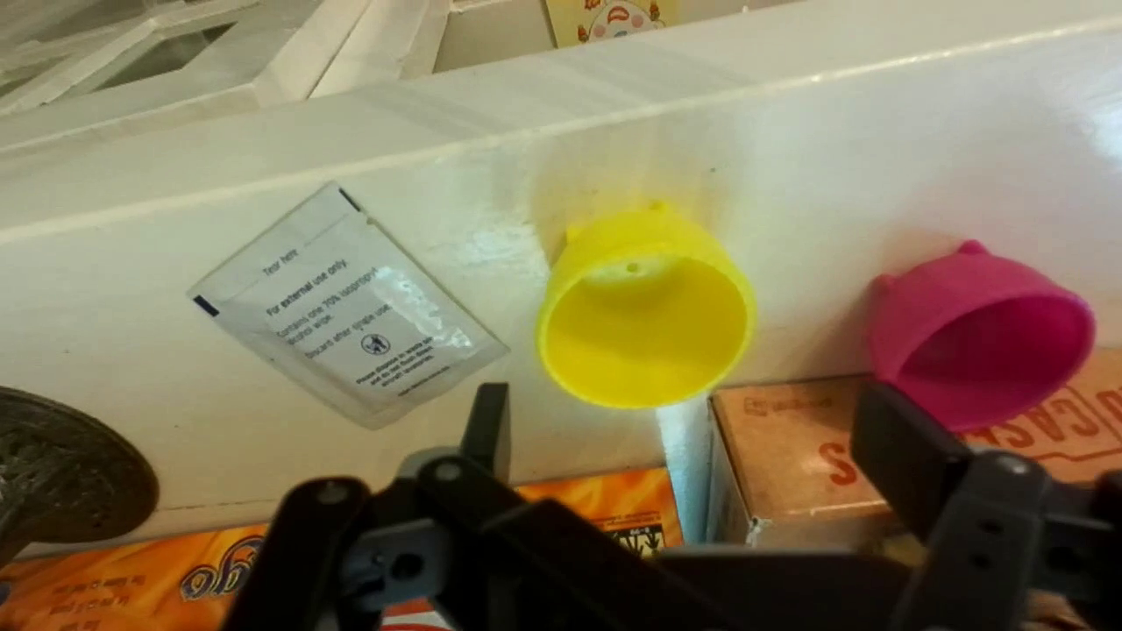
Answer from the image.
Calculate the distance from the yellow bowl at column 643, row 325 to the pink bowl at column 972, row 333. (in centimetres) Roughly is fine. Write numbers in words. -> Eleven centimetres.
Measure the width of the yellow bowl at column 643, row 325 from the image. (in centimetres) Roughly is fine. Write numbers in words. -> Six centimetres.
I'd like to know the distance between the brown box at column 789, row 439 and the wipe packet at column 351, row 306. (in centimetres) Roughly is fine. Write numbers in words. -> Fifteen centimetres.
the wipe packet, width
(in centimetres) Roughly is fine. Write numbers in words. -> Eight centimetres.
